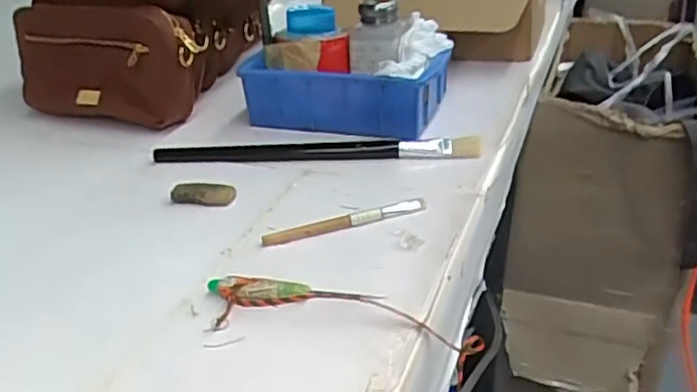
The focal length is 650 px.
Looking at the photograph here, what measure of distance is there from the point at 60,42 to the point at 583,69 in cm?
83.1

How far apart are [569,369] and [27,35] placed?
884 mm

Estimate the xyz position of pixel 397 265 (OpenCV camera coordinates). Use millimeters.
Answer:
(34, 48, 454)

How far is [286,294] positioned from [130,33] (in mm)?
378

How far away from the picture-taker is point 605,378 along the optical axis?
100.9 cm

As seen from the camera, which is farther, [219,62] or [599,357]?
[599,357]

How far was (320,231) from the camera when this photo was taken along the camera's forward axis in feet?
1.624

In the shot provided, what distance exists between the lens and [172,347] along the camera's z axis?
398 mm

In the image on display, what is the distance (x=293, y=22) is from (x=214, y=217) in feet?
0.872

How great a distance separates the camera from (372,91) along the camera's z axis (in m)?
0.619

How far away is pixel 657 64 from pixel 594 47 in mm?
172

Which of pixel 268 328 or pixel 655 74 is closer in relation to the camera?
pixel 268 328

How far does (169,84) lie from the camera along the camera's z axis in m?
0.690

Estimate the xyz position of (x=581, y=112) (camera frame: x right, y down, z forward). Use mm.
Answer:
(297, -107, 837)

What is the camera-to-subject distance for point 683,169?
0.856 meters

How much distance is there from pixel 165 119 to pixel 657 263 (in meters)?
0.696

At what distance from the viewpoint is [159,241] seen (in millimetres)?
559

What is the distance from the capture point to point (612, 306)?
98.2 centimetres

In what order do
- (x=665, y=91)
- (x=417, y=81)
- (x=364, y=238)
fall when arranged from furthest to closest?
(x=665, y=91) > (x=417, y=81) > (x=364, y=238)

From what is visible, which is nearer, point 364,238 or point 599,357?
point 364,238

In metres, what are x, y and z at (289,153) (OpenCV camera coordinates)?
(-0.055, -0.040, 0.609)

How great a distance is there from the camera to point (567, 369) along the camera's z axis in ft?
3.357

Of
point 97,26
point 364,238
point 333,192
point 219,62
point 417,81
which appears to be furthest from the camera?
point 219,62
